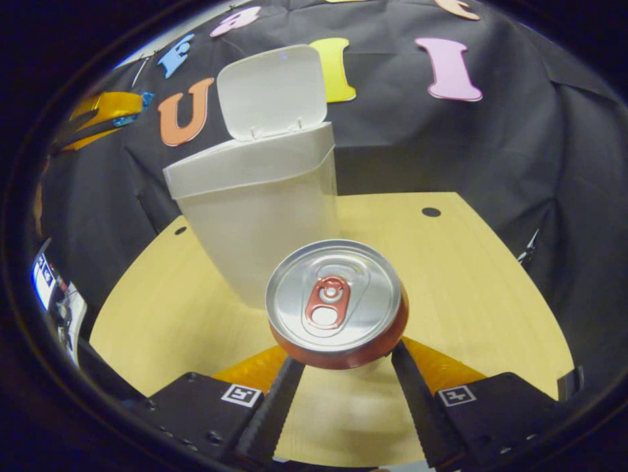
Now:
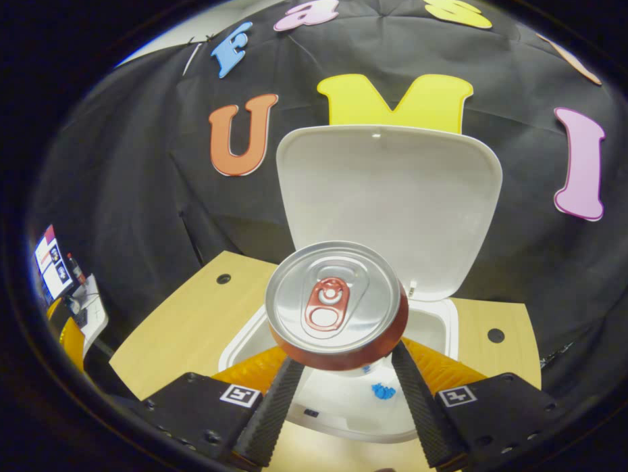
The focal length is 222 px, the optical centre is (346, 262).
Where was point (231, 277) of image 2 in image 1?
[186, 228]
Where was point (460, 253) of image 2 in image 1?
[315, 96]
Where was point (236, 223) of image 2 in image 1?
hidden
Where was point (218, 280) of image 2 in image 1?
[175, 233]
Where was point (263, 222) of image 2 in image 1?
hidden
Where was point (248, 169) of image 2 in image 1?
[193, 133]
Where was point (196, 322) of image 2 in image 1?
[161, 262]
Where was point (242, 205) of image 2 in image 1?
hidden
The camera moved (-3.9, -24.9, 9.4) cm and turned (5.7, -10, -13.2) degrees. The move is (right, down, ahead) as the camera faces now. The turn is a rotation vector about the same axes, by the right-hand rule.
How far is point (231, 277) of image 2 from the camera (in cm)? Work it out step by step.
Match in image 1: (186, 228)
Lens distortion: too large to triangulate
Estimated depth: about 65.7 cm
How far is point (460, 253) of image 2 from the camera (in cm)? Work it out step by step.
Match in image 1: (315, 96)
Lens distortion: too large to triangulate
Estimated depth: about 17.6 cm
